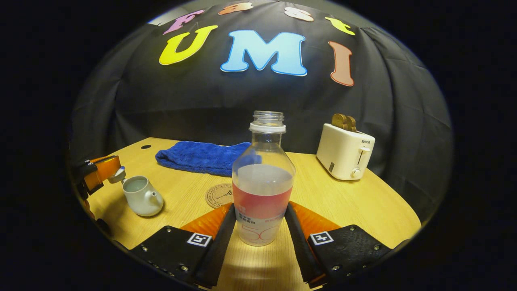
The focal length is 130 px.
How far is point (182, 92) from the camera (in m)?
0.477
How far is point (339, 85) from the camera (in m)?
0.428
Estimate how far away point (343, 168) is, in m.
0.307
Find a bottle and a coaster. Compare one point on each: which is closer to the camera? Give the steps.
Bottle: at (263, 168), depth ~ 9.8 cm
Coaster: at (218, 197), depth ~ 22.3 cm
Compare the depths: 9.8 < 22.3
Closer to the camera: bottle
